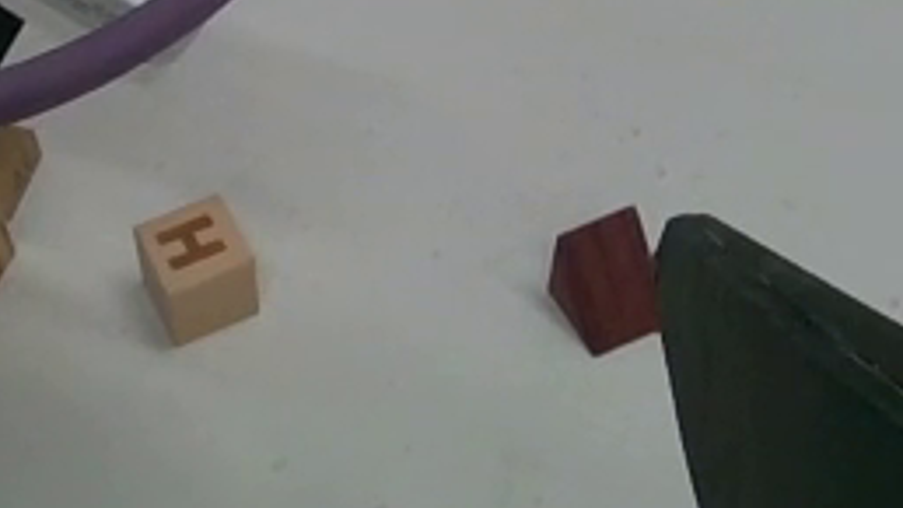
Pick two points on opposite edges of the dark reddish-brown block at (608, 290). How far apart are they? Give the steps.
Real span ≈ 3.9 cm
Endpoints: (585, 228), (629, 343)
Span in pixels = √((629 − 585)² + (343 − 228)²) = 123 px
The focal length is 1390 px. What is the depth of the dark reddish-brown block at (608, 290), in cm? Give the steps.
Distance = focal length × real span / span in pixels = 1390 × 3.9 / 123 = 44.1 cm
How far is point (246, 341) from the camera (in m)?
0.437
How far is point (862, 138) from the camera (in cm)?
48.7
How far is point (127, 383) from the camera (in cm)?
42.8
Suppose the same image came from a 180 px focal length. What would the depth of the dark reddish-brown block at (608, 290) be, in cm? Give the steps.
Distance = focal length × real span / span in pixels = 180 × 3.9 / 123 = 5.7 cm
